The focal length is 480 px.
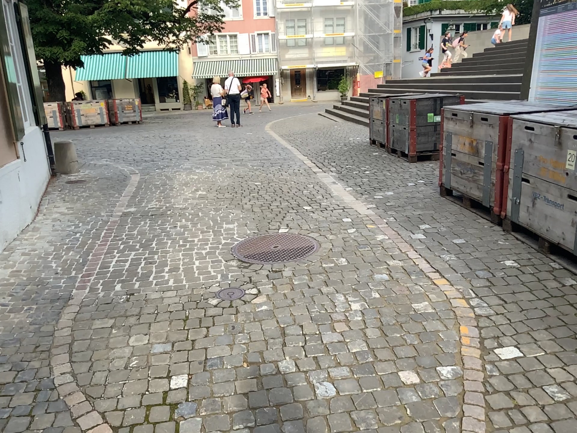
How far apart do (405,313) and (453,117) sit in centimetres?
266

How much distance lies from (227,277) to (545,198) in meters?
2.33

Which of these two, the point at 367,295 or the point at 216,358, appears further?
the point at 367,295

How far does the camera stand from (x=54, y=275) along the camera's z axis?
11.5ft

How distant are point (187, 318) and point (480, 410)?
1.65 metres

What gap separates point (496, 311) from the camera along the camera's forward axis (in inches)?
108

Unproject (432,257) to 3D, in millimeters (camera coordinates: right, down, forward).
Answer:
(1104, 299, 3551)

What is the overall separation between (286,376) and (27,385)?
4.00 feet

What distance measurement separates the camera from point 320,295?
10.0 ft

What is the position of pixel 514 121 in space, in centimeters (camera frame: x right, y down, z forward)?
(182, -75, 378)

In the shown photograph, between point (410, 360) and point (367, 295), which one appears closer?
point (410, 360)

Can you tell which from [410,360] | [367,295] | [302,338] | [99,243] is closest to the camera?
[410,360]

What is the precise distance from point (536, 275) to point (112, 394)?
268cm

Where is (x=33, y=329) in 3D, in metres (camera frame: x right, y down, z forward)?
(-1.44, 0.65, 2.77)

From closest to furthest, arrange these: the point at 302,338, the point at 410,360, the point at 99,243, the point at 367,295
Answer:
the point at 410,360 → the point at 302,338 → the point at 367,295 → the point at 99,243

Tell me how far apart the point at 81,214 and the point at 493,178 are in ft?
13.1

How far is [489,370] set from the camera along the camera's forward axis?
7.40 feet

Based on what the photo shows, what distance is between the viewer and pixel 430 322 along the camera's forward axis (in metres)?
2.68

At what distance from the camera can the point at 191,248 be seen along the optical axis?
395 centimetres

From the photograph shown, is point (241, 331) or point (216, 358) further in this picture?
point (241, 331)

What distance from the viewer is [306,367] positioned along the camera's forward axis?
7.68 feet

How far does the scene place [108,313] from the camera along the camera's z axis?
9.64ft

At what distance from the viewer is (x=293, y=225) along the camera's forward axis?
4406 millimetres
